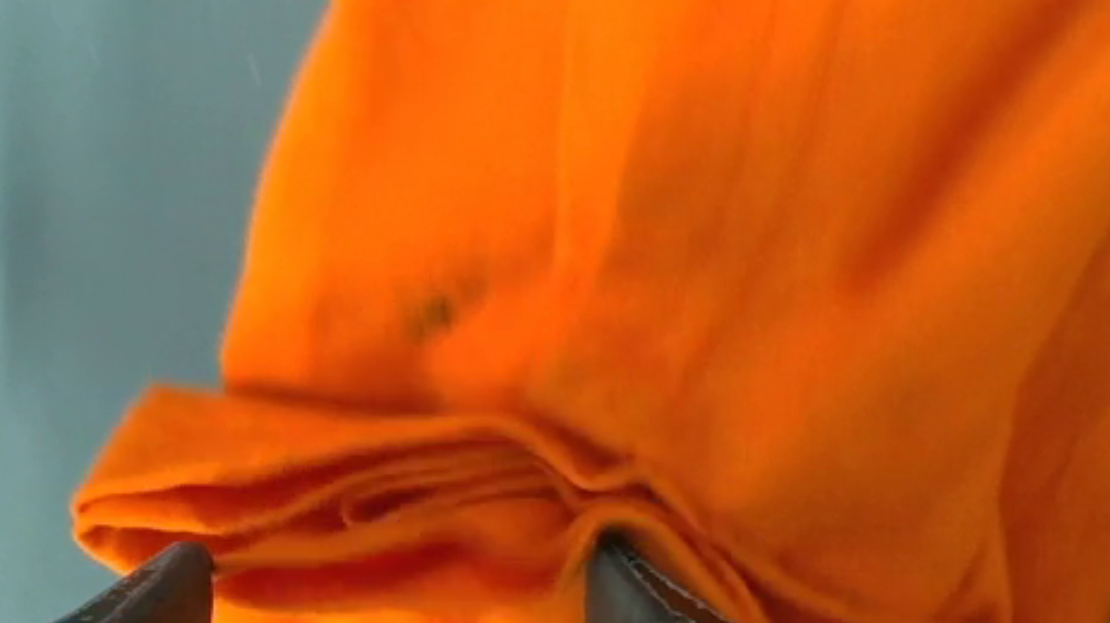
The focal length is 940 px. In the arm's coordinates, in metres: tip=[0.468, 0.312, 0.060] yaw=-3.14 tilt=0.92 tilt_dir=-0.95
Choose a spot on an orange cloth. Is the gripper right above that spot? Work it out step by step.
Orange cloth: at (720, 209)
Spot straight below the gripper: (395, 561)
Offset right in the image ≈ 0.047 m
Offset up in the image ≈ 0.053 m
Image right, in the arm's axes = (cos(yaw), sin(yaw)) = (cos(-3.14), sin(-3.14)) = (-1.000, -0.002)
Image up, in the arm's axes = (-sin(yaw), cos(yaw)) = (0.002, -1.000)
Move = offset right × image right + offset up × image up = 0.047 × (-1.000, -0.002) + 0.053 × (0.002, -1.000) = (-0.047, -0.053) m
Target = tip + move = (0.468, 0.312) + (-0.047, -0.053) = (0.421, 0.259) m
Length of the move = √((-0.047)² + (-0.053)²) = 0.071 m
Lined up (within 0.02 m)? 0.071 ≥ 0.02, so no
